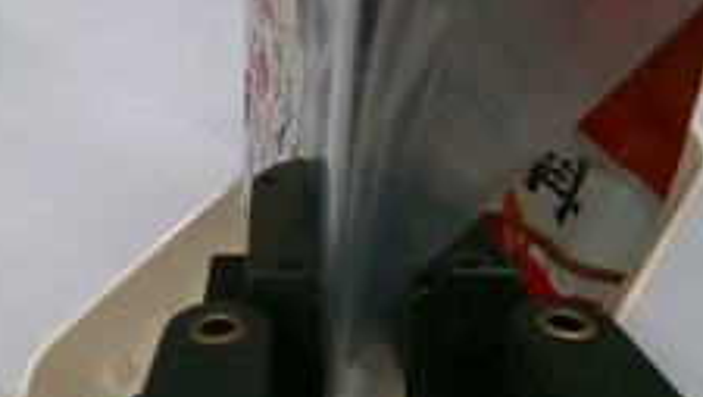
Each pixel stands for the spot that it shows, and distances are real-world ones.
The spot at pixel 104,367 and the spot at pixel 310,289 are 8 inches apart.
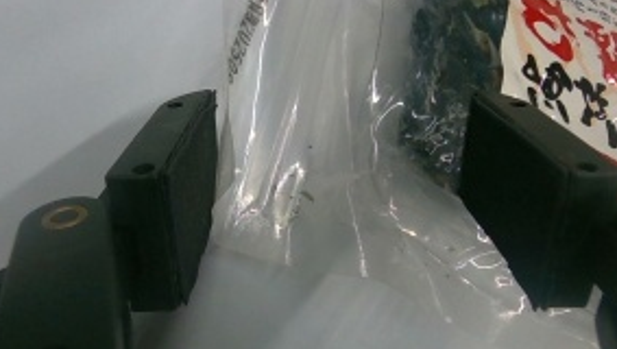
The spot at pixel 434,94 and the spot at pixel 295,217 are 2 inches apart.
